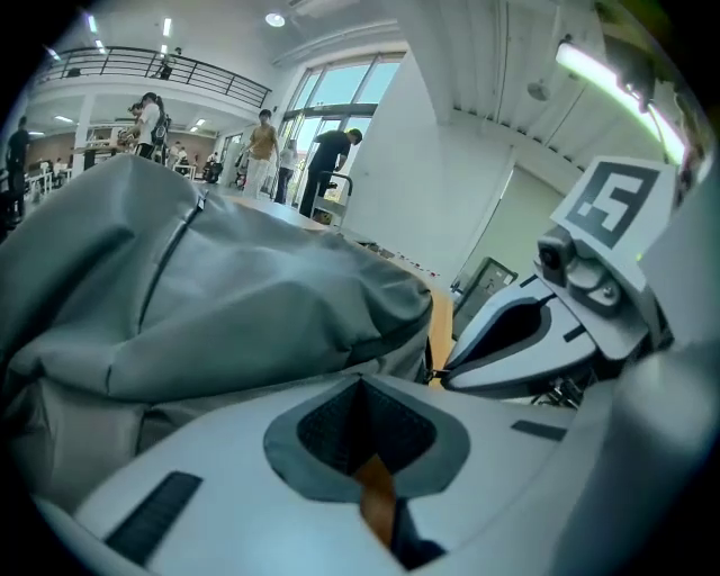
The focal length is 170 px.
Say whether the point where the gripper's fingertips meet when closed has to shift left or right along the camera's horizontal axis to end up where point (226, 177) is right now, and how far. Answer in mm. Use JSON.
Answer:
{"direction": "left", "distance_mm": 3830}

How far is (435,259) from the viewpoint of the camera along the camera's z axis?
94.19 inches

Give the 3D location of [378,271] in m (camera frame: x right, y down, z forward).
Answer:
(0.024, -0.022, 0.199)

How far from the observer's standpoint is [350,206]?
2.804 meters

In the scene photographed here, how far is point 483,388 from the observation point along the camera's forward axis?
0.086 metres

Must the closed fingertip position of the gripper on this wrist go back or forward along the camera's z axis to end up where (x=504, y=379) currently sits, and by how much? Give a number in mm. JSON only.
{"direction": "back", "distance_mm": 33}

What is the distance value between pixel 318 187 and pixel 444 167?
1810 mm

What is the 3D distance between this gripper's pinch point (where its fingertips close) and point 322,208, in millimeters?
2157

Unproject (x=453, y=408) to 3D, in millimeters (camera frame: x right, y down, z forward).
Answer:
(39, 48, 55)

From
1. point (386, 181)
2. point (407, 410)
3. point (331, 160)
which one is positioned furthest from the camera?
point (386, 181)

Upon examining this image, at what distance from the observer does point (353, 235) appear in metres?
2.539

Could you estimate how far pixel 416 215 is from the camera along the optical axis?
92.79 inches

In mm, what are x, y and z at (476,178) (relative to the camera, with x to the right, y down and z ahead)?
(1650, -1562, 1834)

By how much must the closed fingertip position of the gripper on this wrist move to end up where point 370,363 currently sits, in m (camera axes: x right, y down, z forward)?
(0.002, 0.005, 0.017)

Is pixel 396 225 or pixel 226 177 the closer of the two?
pixel 396 225

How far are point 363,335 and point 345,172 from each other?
331.1 centimetres

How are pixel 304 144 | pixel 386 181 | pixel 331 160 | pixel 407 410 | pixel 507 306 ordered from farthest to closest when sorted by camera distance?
1. pixel 304 144
2. pixel 386 181
3. pixel 331 160
4. pixel 507 306
5. pixel 407 410

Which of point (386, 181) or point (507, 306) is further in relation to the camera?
point (386, 181)

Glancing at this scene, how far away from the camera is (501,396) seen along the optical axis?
0.247 feet

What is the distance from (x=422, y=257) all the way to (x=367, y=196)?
1354 mm

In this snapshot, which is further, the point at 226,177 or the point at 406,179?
the point at 226,177

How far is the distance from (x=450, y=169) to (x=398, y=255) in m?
1.516

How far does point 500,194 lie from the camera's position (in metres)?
1.747

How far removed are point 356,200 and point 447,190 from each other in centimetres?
147.3

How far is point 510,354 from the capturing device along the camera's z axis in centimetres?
8.4

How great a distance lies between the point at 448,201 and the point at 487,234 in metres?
0.750

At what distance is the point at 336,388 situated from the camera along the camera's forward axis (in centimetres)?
8.6
